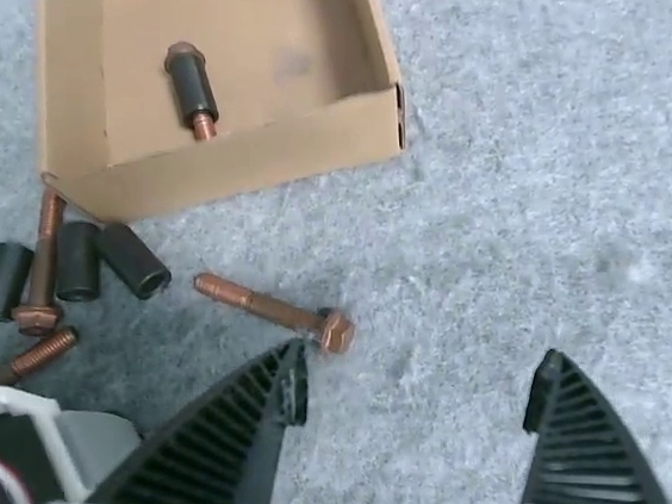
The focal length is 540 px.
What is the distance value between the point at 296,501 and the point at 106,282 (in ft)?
0.429

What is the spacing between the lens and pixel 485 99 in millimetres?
266

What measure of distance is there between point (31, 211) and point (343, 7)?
0.194 m

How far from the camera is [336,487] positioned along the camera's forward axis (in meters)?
0.209

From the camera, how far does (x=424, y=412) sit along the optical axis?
21.4 centimetres

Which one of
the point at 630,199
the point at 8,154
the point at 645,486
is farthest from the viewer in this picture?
the point at 8,154

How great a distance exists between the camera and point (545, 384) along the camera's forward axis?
11.2cm

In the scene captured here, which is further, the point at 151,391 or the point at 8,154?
the point at 8,154

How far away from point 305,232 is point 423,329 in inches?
2.76

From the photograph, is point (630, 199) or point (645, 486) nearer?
point (645, 486)

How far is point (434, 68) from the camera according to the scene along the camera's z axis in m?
0.276

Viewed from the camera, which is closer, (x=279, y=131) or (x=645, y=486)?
(x=645, y=486)

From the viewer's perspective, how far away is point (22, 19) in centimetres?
32.3

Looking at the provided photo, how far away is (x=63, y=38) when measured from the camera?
10.28 inches

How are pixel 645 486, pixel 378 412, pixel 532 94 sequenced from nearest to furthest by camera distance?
1. pixel 645 486
2. pixel 378 412
3. pixel 532 94

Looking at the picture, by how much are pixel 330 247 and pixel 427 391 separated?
3.01 inches

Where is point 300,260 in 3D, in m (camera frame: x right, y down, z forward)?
(-0.016, 0.004, 0.245)

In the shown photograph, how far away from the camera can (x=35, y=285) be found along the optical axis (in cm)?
24.6

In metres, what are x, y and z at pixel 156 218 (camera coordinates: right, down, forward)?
(-0.087, -0.016, 0.263)

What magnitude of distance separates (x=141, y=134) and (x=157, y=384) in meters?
0.129

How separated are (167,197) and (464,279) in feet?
0.458

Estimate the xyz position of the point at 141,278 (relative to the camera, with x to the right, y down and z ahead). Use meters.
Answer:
(-0.085, 0.011, 0.237)

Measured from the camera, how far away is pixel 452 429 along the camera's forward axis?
8.26 inches
